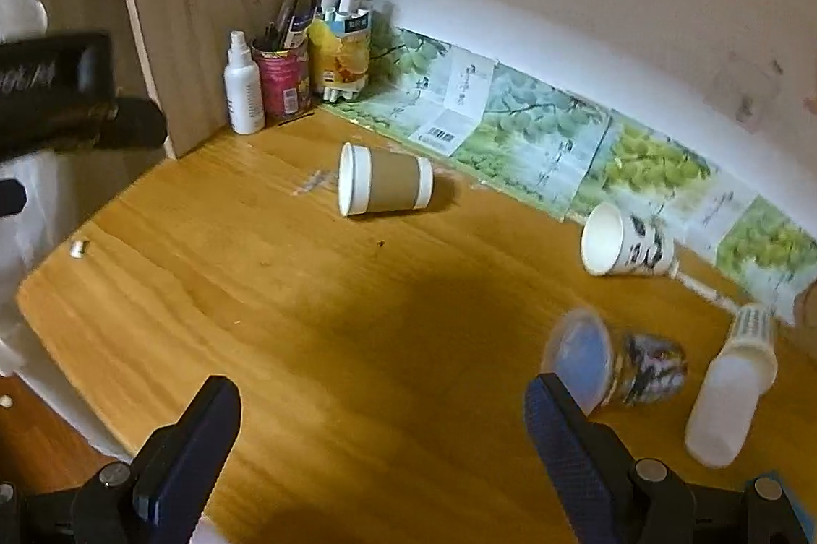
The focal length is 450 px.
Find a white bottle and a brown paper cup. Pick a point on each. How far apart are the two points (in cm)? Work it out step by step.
White bottle: pixel (732, 388), depth ~ 29.2 cm
Brown paper cup: pixel (385, 188), depth ~ 41.5 cm
Gap across the image ~ 35.3 cm
Depth gap = 41.5 - 29.2 = 12.3 cm
Total distance = sqrt(gap across the image**2 + depth gap**2) = sqrt(35.3**2 + 12.3**2) = 37.4 cm
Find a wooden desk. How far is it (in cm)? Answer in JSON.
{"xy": [248, 286], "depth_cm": 39.1}
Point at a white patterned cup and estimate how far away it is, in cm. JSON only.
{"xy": [625, 239], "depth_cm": 37.7}
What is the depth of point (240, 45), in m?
0.44
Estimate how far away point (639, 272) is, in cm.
40.4
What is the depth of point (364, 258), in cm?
41.8
